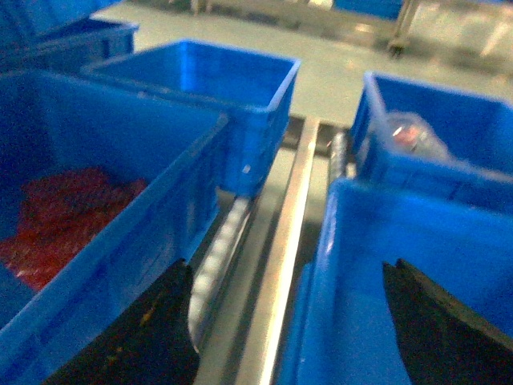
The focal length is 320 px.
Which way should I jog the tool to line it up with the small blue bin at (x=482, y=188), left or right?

right

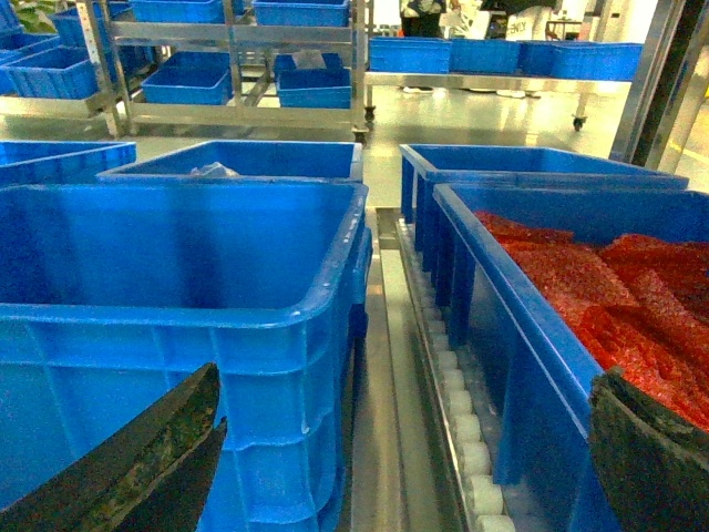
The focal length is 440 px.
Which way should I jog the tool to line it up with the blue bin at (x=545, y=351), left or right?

right

